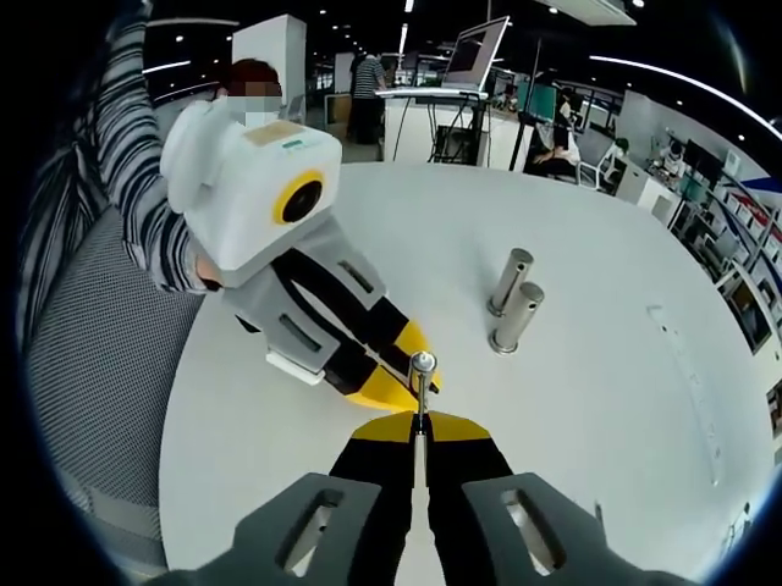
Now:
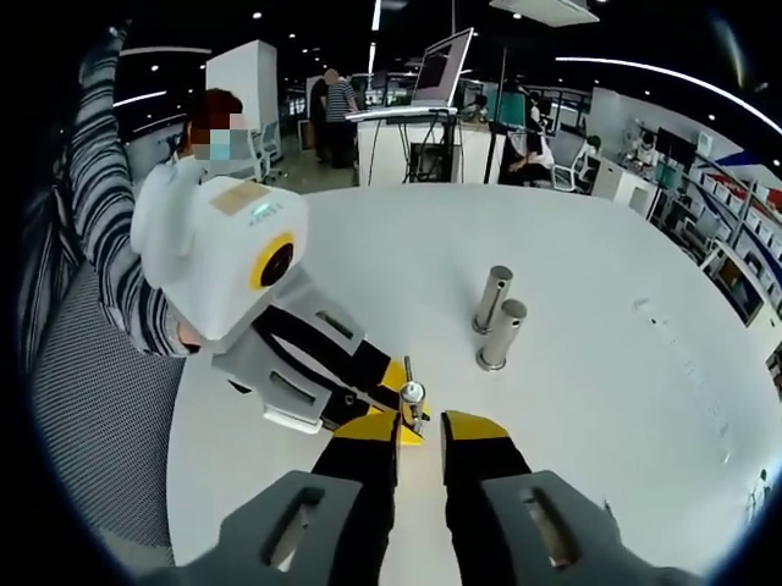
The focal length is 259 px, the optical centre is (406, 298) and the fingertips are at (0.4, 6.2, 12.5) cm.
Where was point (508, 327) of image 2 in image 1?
[524, 309]
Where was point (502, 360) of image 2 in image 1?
[514, 344]
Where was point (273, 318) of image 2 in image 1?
[293, 261]
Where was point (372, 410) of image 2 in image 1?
[379, 370]
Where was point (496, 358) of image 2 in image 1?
[508, 341]
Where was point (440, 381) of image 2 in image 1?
[452, 356]
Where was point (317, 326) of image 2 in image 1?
[337, 275]
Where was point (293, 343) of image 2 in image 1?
[310, 290]
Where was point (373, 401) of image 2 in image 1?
[383, 361]
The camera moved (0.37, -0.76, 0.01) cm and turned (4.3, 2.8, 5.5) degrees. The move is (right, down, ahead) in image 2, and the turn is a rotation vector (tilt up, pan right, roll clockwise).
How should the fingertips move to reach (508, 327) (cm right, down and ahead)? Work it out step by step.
In image 1: (524, 309)
Lens distortion: small
Without the rotation = (524, 309) rotated by (-4.3, -2.8, -5.5) degrees = (511, 318)
Parallax in y = 318 − 327 = -9 px, too small to triangulate
Depth by eye ≈ 17.3 cm
Right of the camera ≈ 7.2 cm
Down from the camera ≈ 2.0 cm
Offset = (right, down, depth) − fingertips = (7.2, 2.0, 17.3) − (0.4, 6.2, 12.5) = (6.8, -4.2, 4.8) cm
Would the fingertips close on that exact spot? no
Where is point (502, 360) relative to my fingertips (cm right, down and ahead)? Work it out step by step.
In image 1: (514, 344)
Lens distortion: small
Without the rotation = (514, 344) rotated by (-4.3, -2.8, -5.5) degrees = (506, 353)
Parallax in y = 353 − 360 = -7 px, too small to triangulate
Depth by eye ≈ 20.3 cm
Right of the camera ≈ 8.0 cm
Down from the camera ≈ 5.2 cm
Offset = (right, down, depth) − fingertips = (8.0, 5.2, 20.3) − (0.4, 6.2, 12.5) = (7.6, -1.0, 7.8) cm
Would the fingertips close on that exact spot? no
